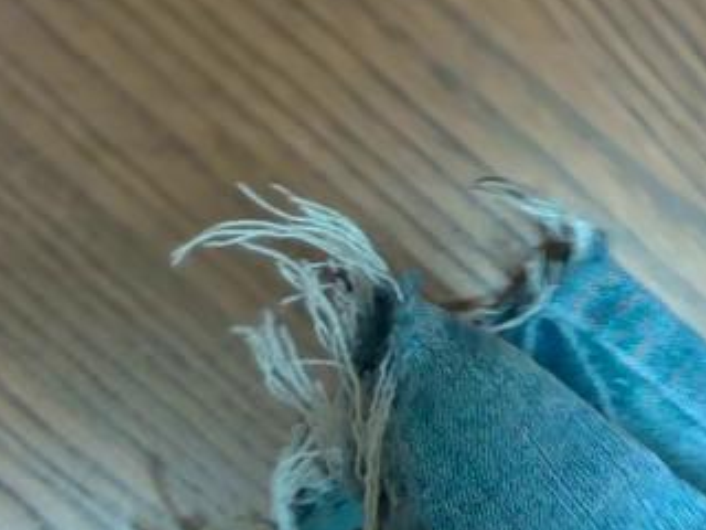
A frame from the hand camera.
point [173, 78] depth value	13.7 centimetres
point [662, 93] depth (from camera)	14.0 centimetres
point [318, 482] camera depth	14.1 centimetres
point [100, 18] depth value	13.6 centimetres
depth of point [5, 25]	13.6 centimetres
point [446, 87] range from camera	13.9 centimetres
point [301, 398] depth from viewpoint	14.3 centimetres
